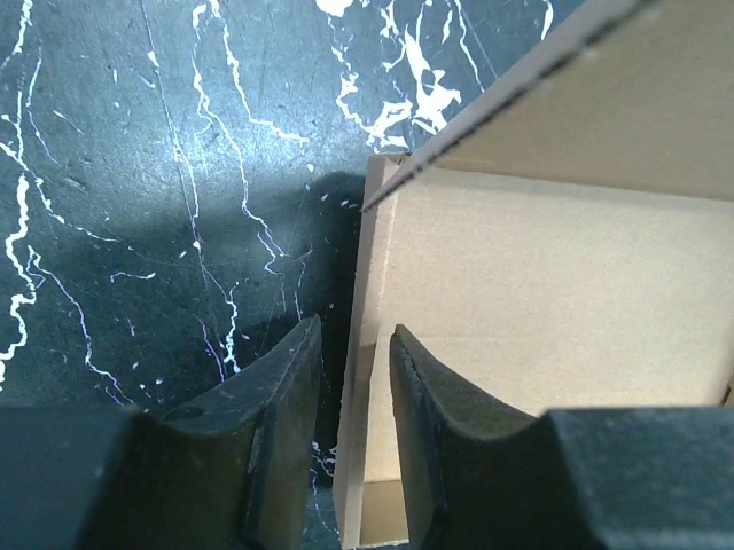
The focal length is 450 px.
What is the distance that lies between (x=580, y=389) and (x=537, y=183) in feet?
0.310

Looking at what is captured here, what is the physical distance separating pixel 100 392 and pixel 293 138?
0.106 m

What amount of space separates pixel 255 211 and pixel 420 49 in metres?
0.088

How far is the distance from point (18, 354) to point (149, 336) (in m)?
0.037

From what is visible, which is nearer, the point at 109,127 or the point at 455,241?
the point at 109,127

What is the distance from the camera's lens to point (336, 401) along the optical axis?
6.93 inches

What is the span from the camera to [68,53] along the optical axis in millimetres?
131

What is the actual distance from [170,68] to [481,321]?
0.139m

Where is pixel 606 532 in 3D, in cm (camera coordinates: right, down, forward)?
(1.6, 1.6, 2.9)

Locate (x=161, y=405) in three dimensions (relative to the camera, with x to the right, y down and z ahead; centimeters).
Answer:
(-6.7, 4.3, 15.2)

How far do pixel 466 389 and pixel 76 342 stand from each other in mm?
122

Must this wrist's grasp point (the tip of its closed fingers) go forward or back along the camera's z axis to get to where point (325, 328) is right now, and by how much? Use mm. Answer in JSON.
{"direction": "forward", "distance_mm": 21}

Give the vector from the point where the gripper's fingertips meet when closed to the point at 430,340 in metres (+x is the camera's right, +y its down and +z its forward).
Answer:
(0.029, 0.005, 0.021)

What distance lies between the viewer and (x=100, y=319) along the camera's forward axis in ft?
0.467

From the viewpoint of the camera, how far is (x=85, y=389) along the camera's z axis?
0.143m

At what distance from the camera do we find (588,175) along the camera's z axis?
158 millimetres

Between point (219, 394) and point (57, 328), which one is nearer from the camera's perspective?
point (219, 394)

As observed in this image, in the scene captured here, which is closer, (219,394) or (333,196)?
(219,394)

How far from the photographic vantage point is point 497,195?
161mm

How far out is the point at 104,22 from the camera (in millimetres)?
133

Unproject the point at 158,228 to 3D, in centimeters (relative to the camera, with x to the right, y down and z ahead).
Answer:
(-6.5, -1.6, 14.5)

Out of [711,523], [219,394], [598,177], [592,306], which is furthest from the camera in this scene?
[592,306]

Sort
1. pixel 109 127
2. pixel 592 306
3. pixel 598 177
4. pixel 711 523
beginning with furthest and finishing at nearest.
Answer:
pixel 592 306
pixel 598 177
pixel 109 127
pixel 711 523

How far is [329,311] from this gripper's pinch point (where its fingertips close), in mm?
23

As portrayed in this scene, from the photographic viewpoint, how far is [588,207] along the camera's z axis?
0.172 metres

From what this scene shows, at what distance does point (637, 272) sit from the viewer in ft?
0.614

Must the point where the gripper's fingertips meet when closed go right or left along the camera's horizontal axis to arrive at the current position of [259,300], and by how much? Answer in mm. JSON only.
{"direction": "left", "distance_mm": 33}
